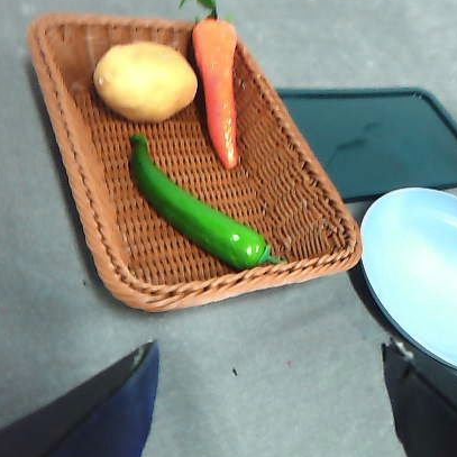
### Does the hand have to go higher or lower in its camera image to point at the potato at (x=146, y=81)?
up

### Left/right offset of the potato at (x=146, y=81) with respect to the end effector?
left by 101 millimetres

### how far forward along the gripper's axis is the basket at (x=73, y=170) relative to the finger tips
220 millimetres

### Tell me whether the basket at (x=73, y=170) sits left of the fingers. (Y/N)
Y

